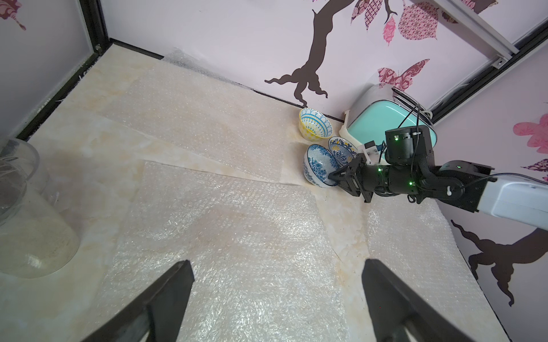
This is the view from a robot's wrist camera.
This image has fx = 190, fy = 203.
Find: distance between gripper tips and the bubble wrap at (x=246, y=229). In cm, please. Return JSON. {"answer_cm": 29.2}
